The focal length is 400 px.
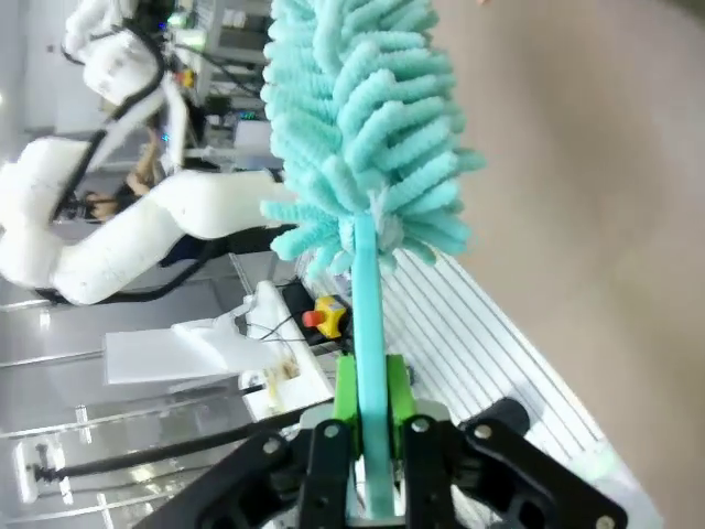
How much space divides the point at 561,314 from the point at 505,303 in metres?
0.072

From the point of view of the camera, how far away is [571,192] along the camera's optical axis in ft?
1.110

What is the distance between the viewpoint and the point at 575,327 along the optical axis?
352mm

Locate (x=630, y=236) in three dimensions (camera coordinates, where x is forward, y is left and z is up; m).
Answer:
(0.294, -0.250, 0.033)

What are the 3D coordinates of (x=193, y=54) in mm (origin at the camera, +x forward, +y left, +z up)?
(1660, 796, 1091)

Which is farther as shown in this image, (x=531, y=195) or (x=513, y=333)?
(x=513, y=333)

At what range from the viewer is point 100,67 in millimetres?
582

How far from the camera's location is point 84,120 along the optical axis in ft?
14.479

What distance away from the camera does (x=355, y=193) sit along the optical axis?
0.128 m

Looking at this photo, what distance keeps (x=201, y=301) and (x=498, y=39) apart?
3.520 metres

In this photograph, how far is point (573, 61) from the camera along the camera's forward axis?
0.304 m

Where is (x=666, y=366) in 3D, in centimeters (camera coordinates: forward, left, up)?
(27.1, -28.5, -8.5)

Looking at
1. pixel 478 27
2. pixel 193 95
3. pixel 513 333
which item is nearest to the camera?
pixel 478 27

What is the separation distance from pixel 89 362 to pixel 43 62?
13.431ft

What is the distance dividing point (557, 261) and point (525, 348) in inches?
9.34

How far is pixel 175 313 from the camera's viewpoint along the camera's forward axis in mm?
3235

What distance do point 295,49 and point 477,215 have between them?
1.143 feet

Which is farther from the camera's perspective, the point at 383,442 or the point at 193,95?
the point at 193,95

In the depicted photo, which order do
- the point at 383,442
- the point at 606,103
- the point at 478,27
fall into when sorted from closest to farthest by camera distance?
the point at 383,442
the point at 606,103
the point at 478,27

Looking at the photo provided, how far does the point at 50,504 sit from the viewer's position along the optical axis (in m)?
1.655

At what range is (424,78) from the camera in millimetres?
129

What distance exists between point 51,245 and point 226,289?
3178 millimetres

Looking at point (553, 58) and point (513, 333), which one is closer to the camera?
point (553, 58)
